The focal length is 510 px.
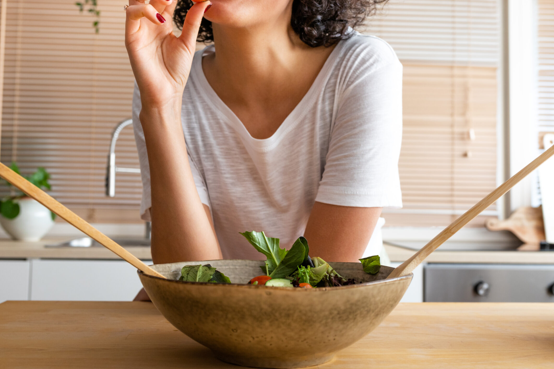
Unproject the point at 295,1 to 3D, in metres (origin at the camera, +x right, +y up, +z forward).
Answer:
(0.04, 0.44, 1.21)

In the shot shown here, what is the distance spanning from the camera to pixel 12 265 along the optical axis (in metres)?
1.98

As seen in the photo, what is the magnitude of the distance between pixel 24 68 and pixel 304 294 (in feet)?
8.63

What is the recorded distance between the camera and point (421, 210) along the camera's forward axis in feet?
8.95

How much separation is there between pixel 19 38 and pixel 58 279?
4.49ft

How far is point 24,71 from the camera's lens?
2597 millimetres

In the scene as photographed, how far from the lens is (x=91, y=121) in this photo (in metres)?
2.63

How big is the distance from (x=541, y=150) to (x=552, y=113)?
211 mm

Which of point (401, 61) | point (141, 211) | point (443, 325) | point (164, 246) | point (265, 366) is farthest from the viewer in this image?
point (401, 61)

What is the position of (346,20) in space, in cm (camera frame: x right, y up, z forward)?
(17, 40, 123)

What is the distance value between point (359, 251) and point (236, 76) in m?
0.51

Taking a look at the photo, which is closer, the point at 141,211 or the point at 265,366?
the point at 265,366

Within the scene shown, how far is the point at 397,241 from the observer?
8.69ft

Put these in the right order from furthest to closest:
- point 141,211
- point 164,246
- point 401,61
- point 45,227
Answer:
point 401,61 > point 45,227 > point 141,211 > point 164,246

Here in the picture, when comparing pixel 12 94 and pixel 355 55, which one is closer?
pixel 355 55

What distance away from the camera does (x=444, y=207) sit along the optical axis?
273 centimetres

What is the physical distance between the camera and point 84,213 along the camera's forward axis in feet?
8.61

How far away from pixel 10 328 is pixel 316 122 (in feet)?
2.28

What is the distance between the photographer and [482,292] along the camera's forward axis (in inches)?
79.8

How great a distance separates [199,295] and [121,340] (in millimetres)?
247

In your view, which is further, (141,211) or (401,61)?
(401,61)

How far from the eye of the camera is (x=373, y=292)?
1.55 feet

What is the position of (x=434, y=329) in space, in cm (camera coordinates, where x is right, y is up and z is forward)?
(22, -20, 72)
